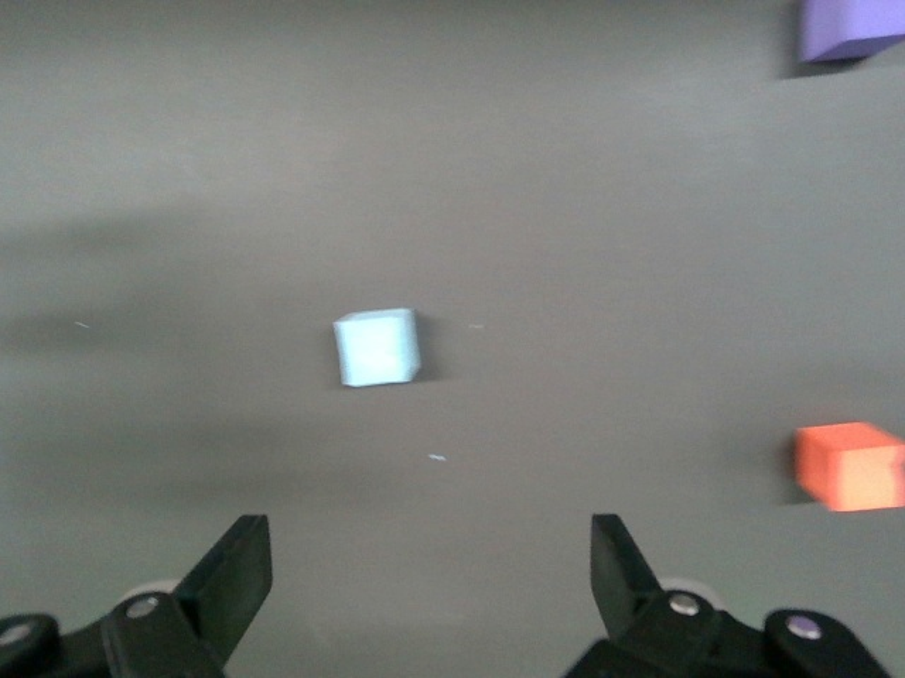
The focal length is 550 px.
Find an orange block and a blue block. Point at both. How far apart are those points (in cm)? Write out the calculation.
Orange block: at (849, 469), depth ≈ 51.0 cm
Blue block: at (378, 348), depth ≈ 50.7 cm
Gap in the image plane ≈ 45.6 cm
Depth gap = 51.0 - 50.7 = 0.3 cm
Total distance = √(gap in the image plane² + depth gap²) = √(45.6² + 0.3²) = 45.6 cm
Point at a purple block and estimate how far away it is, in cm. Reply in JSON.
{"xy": [850, 28], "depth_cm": 44.2}
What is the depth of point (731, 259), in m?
0.535
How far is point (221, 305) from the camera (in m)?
0.577
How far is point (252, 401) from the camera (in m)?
0.597
